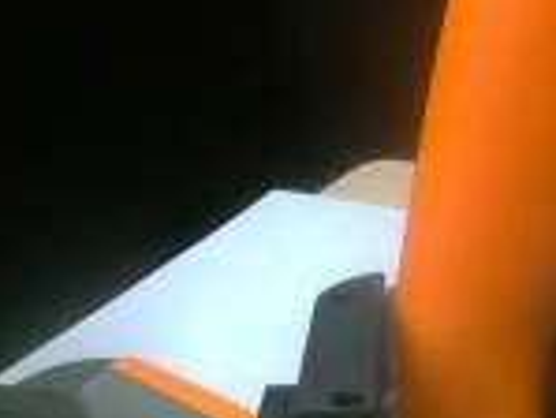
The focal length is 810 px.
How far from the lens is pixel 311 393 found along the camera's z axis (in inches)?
2.91

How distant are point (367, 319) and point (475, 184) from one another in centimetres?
2.0

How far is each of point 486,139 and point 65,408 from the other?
0.382 ft

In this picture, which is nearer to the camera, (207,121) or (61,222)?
(61,222)

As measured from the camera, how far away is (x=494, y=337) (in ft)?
0.27

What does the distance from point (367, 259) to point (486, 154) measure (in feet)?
1.37

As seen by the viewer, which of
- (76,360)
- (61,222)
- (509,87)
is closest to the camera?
(509,87)

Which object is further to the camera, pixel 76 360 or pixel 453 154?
pixel 76 360

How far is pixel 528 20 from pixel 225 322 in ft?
1.38

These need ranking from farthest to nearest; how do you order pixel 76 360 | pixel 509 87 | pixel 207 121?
1. pixel 207 121
2. pixel 76 360
3. pixel 509 87

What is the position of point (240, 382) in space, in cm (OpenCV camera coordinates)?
(-1.9, 9.1, 42.3)

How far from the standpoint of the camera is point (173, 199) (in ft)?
3.55

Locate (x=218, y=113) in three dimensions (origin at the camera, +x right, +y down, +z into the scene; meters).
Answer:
(-0.074, -0.124, 1.117)

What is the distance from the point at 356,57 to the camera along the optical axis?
1.24 meters

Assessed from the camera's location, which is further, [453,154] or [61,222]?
[61,222]

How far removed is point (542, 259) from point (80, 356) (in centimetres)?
46.0

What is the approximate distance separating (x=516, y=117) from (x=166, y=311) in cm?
46.1

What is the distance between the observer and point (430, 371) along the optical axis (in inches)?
3.34

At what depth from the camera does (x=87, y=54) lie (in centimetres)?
101.2

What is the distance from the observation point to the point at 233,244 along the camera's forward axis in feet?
1.90

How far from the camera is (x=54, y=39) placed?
99.0 cm

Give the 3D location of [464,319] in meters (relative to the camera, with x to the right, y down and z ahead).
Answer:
(0.019, 0.011, 0.081)

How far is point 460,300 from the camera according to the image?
3.19 inches
